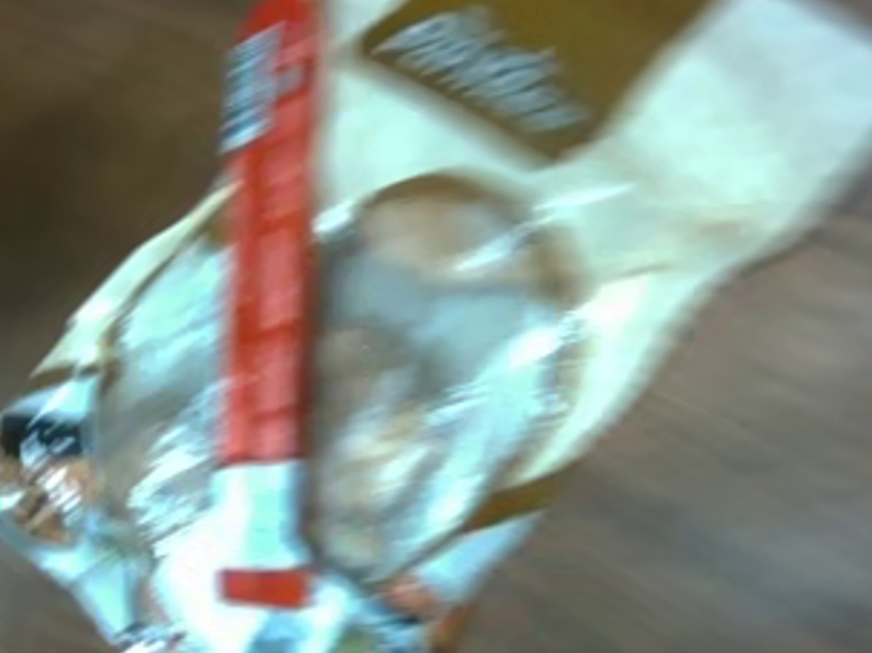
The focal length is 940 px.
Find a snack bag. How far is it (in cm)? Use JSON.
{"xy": [553, 116], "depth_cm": 20.3}
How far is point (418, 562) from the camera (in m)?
0.219
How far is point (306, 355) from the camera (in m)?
0.226
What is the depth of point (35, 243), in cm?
32.0
